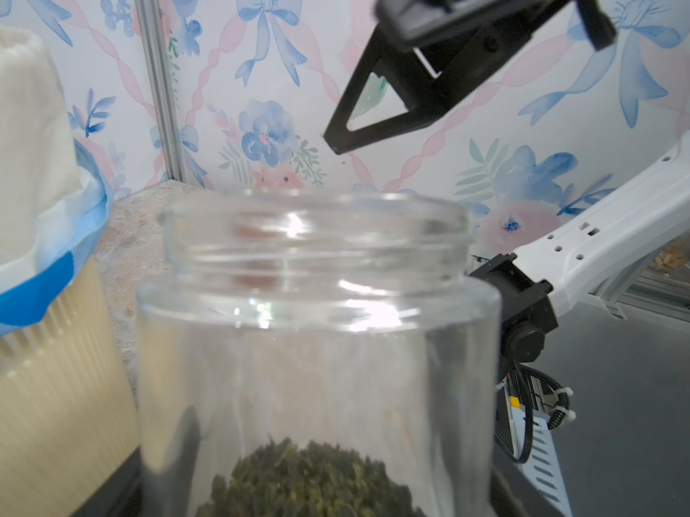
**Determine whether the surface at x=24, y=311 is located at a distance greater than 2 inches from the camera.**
yes

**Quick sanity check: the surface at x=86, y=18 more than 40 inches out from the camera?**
no

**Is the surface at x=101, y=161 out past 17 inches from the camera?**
yes

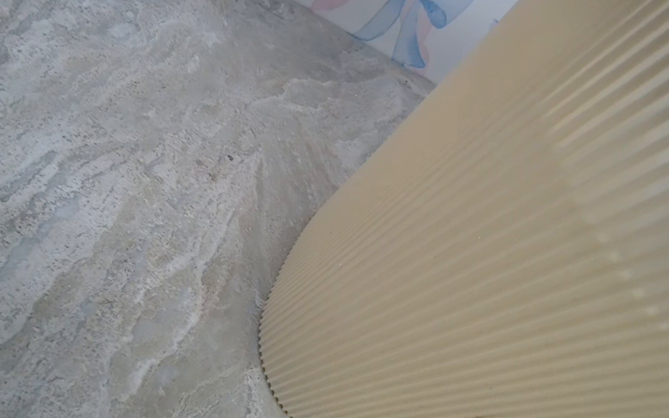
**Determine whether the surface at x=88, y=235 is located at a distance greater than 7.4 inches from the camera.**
yes

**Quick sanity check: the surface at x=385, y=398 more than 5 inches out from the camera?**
yes

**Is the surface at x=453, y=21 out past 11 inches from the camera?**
yes

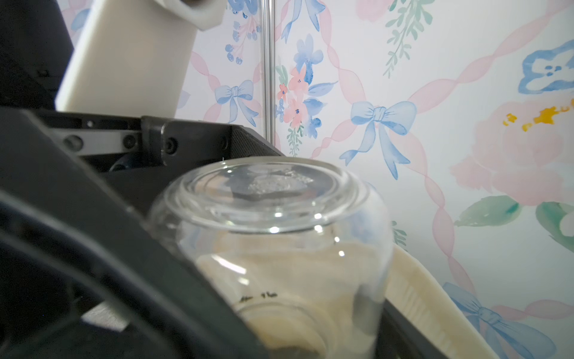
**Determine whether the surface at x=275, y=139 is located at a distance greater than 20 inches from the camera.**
yes

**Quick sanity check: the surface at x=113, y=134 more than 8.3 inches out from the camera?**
no

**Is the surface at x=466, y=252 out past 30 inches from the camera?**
no

